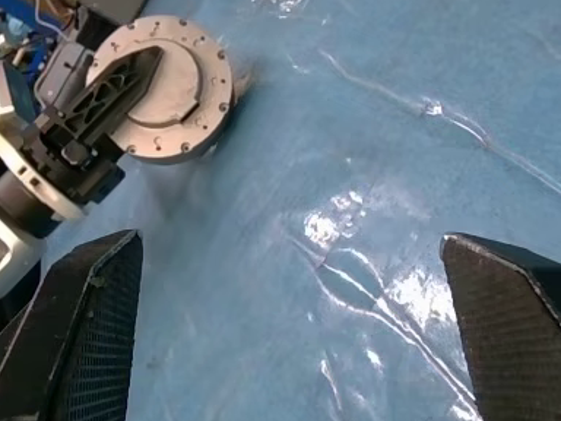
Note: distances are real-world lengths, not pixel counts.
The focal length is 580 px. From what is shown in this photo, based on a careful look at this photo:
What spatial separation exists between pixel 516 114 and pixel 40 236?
27.1 cm

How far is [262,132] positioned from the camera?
31.0 centimetres

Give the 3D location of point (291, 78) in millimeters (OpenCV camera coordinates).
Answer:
(6, -70, 310)

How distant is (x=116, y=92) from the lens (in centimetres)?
32.1

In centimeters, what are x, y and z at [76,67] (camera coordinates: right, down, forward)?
(-29.5, -20.6, 81.3)

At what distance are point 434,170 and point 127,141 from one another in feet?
0.63

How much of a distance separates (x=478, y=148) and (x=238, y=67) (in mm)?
225

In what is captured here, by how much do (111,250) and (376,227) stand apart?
0.14 metres

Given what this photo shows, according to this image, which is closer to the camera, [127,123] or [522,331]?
[522,331]

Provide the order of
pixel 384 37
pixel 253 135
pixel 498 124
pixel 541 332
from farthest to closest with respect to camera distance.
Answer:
pixel 253 135, pixel 384 37, pixel 498 124, pixel 541 332

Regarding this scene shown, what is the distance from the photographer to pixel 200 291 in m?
0.28

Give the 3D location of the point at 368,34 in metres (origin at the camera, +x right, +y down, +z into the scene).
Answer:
(0.040, -0.081, 0.268)

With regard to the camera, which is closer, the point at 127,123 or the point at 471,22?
the point at 471,22

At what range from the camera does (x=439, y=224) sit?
187mm

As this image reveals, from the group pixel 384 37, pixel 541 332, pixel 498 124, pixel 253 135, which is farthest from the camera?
pixel 253 135

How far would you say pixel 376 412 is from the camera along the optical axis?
16.9 centimetres

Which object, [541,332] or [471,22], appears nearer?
[541,332]

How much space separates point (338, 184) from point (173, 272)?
0.12m

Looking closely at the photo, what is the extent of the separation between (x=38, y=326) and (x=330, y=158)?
190 mm

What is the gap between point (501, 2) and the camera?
0.686 ft

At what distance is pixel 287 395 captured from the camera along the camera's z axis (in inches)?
7.92

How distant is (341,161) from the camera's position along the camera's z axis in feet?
0.79

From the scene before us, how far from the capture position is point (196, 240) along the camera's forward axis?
31.4cm
